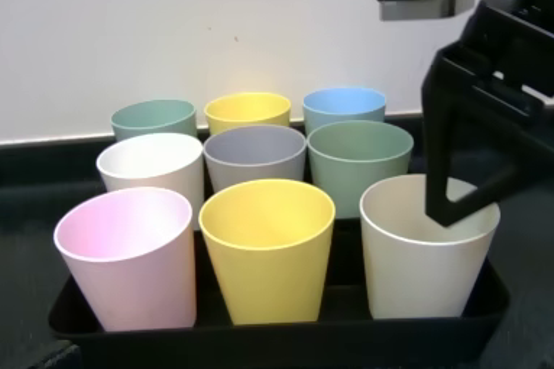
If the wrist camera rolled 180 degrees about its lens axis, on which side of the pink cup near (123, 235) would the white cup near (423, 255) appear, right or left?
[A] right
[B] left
B
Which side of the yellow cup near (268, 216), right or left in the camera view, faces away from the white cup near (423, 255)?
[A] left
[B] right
A
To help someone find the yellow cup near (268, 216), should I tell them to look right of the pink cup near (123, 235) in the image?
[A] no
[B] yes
B
